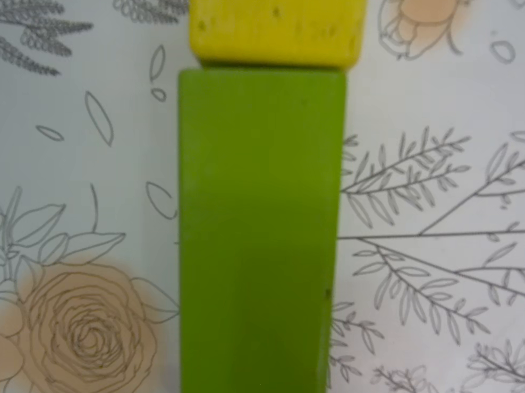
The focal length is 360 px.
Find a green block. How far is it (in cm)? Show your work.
Position in the image: (261, 121)
Edges: (179, 238), (335, 242)
Size in the image = √((335 − 179)² + (242 − 238)²) = 156 px
Real size ≈ 2.9 cm
Distance = focal length × real size ÷ size in the image = 360 × 2.9 ÷ 156 = 6.7 cm
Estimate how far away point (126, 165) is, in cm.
9.4
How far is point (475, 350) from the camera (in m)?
0.099
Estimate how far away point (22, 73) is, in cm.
9.1
